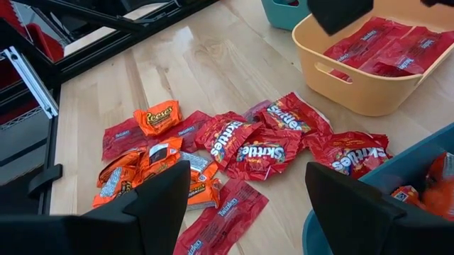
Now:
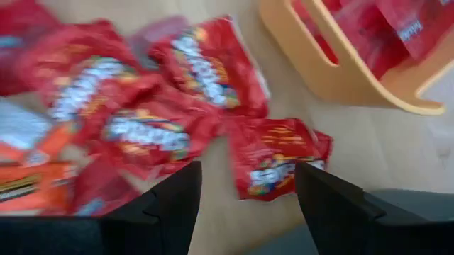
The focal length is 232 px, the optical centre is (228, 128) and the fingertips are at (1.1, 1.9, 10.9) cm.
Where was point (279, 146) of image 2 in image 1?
[346, 146]
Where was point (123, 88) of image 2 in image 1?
[244, 130]
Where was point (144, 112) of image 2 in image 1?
[256, 141]
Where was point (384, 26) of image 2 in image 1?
[388, 67]
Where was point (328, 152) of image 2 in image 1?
[385, 143]
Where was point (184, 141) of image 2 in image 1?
[281, 152]
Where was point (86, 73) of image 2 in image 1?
[226, 128]
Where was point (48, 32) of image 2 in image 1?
[207, 121]
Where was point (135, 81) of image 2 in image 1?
[250, 125]
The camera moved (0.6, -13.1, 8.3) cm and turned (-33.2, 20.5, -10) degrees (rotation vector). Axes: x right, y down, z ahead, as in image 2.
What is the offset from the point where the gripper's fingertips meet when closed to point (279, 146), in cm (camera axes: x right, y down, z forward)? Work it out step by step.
In image 1: (346, 146)
Lens distortion: small
Without the rotation = (346, 146) rotated by (33.2, -20.5, 10) degrees = (267, 20)
Shift in y = 20 - 146 = -126 px
Pixels from centre = 20 - 128 = -108 px
Depth = (focal length * move down - pixels from centre * move ahead) / shift = (232 * (-13.1) - (-108) * 8.3) / (-126) = (-3039.2 - (-896.4)) / (-126) = -2142.8 / (-126) = 17.0 cm
Right of the camera = (x - centre x) * depth / focal length = (279 - 228) * 17.0 / 232 = 3.7 cm
Down from the camera = (y - centre y) * depth / focal length = (146 - 128) * 17.0 / 232 = 1.3 cm
From the fingertips = (right, down, depth) - fingertips = (3.7, 1.3, 17.0) - (1.1, 1.9, 10.9) = (2.6, -0.6, 6.1) cm
Between the fingers? no
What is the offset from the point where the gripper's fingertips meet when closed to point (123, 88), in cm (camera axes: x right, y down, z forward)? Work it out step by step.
In image 1: (244, 130)
Lens distortion: small
Without the rotation = (244, 130) rotated by (33.2, -20.5, 10) degrees = (165, -30)
Shift in y = -30 - 88 = -118 px
Pixels from centre = -30 - 128 = -158 px
Depth = (focal length * move down - pixels from centre * move ahead) / shift = (232 * (-13.1) - (-158) * 8.3) / (-118) = (-3039.2 - (-1311.4)) / (-118) = -1727.8 / (-118) = 14.6 cm
Right of the camera = (x - centre x) * depth / focal length = (123 - 228) * 14.6 / 232 = -6.6 cm
Down from the camera = (y - centre y) * depth / focal length = (88 - 128) * 14.6 / 232 = -2.5 cm
From the fingertips = (right, down, depth) - fingertips = (-6.6, -2.5, 14.6) - (1.1, 1.9, 10.9) = (-7.7, -4.4, 3.7) cm
Between the fingers? no
